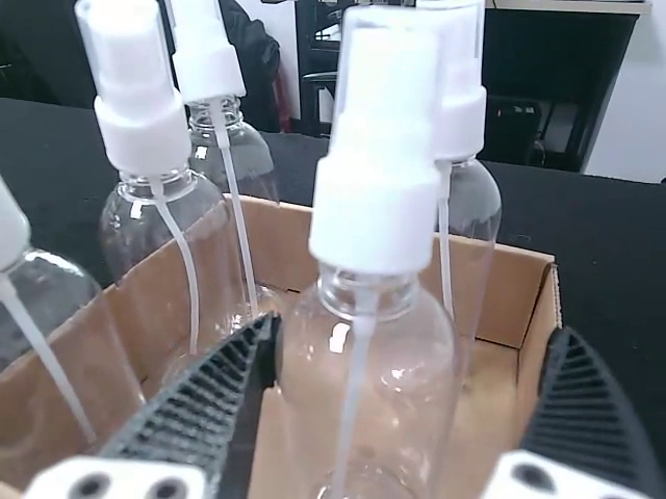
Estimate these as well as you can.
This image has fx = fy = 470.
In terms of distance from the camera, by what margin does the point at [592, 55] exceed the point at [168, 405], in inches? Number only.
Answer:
53
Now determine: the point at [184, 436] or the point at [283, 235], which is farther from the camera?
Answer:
point at [283, 235]
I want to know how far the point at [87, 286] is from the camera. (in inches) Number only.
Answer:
5
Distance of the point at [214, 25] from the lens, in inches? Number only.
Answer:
7
